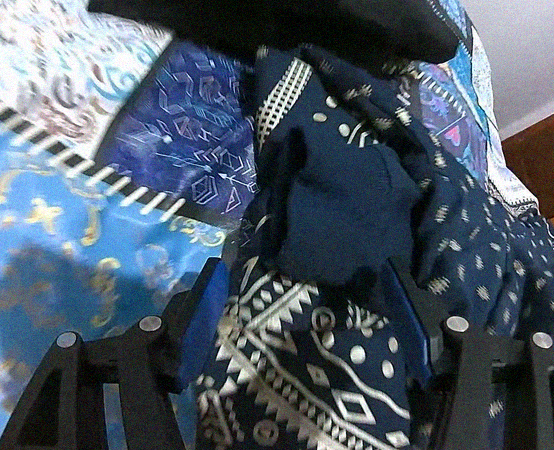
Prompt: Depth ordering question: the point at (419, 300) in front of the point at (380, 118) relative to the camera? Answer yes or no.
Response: yes

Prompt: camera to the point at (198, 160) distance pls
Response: 15.5 centimeters

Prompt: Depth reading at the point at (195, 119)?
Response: 16.0 centimeters

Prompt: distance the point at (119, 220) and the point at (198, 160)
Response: 5.3 centimeters

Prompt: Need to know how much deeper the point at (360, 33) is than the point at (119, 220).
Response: 3.6 centimeters

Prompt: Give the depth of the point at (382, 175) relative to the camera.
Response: 15.4 centimeters

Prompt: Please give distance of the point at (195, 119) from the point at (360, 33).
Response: 11.8 centimeters

